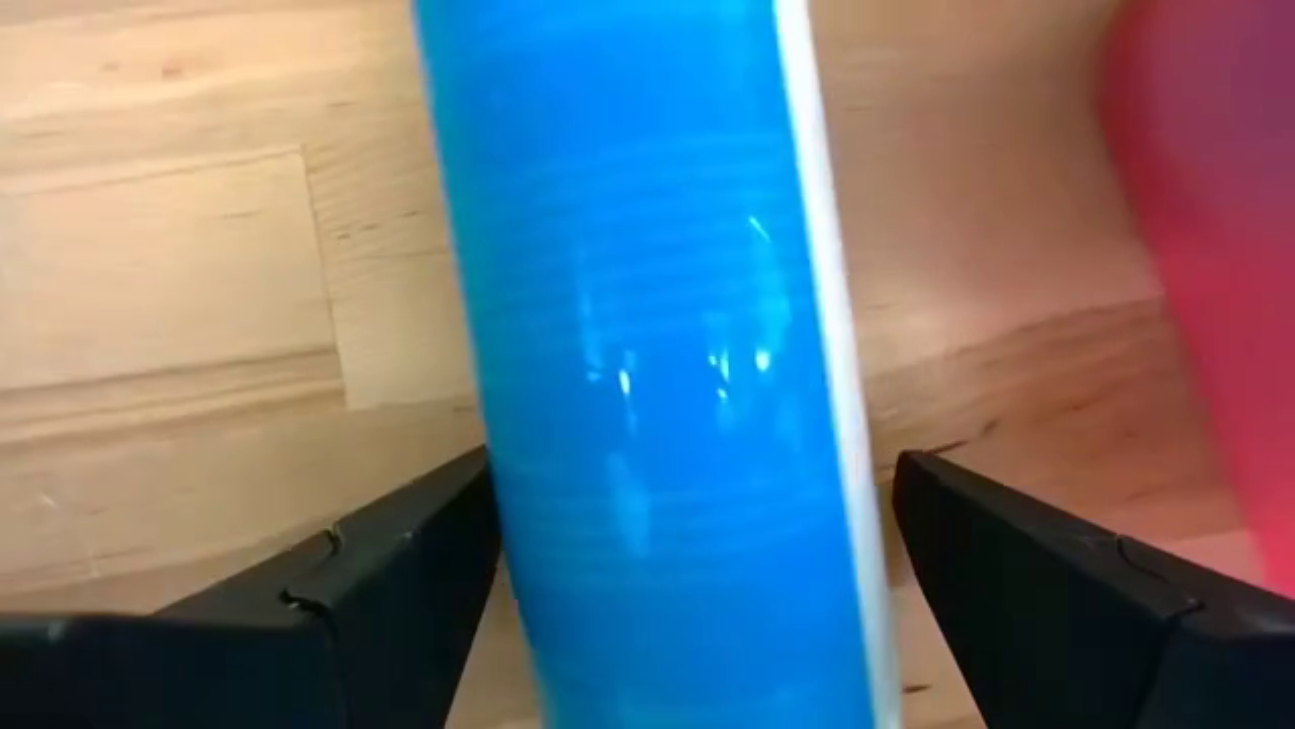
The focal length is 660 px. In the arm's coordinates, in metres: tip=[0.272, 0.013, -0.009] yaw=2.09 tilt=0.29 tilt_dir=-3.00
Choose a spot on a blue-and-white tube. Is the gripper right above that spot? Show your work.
Blue-and-white tube: at (632, 130)
Going straight down, the gripper lands at: (713, 485)
Error right in the image ≈ -0.017 m
Error up in the image ≈ 0.048 m
Image right, in the arm's axes = (cos(yaw), sin(yaw)) = (cos(2.09), sin(2.09)) = (-0.496, 0.868)
Image up, in the arm's axes = (-sin(yaw), cos(yaw)) = (-0.868, -0.496)
Move = error right · image right + error up · image up = -0.017 · (-0.496, 0.868) + 0.048 · (-0.868, -0.496) = (-0.033, -0.039) m
Goal = tip + move = (0.272, 0.013) + (-0.033, -0.039) = (0.239, -0.026) m
Length of the move = √((-0.033)² + (-0.039)²) = 0.051 m
Lined up (within 0.02 m)? 0.051 ≥ 0.02, so no
